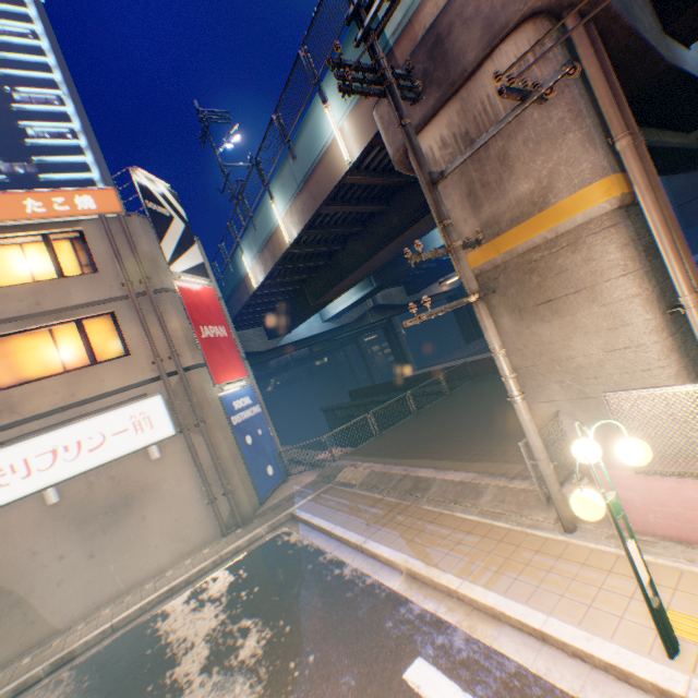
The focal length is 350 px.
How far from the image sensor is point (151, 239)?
13.0m

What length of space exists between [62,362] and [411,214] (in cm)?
1316

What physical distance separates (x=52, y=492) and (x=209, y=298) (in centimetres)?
852

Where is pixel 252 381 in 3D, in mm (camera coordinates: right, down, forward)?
(-4421, 1474, 15984)

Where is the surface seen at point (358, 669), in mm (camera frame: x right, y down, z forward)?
(133, 4597, 5012)

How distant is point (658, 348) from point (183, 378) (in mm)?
12435

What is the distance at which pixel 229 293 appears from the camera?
74.5 feet

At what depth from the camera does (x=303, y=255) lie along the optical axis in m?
17.3

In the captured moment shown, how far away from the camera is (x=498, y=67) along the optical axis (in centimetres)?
598

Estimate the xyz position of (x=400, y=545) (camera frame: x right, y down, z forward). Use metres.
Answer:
(1.06, 4.04, 7.17)

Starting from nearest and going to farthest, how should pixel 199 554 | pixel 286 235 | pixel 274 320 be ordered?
pixel 199 554
pixel 286 235
pixel 274 320

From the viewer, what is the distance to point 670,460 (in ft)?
15.8

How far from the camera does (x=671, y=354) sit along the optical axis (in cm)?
546

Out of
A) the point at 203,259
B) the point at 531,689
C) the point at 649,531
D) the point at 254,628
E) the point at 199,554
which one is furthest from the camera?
the point at 203,259

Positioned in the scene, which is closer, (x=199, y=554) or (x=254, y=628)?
(x=254, y=628)

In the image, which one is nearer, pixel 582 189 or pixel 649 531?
pixel 649 531

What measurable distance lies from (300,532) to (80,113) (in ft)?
167

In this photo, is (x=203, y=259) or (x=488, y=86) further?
(x=203, y=259)

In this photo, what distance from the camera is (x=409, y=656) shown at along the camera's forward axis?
489cm

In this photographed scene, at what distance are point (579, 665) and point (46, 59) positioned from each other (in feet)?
199

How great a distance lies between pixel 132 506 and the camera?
10.8m

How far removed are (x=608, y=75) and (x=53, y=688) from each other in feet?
51.8

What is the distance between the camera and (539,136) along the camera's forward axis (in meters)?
5.82
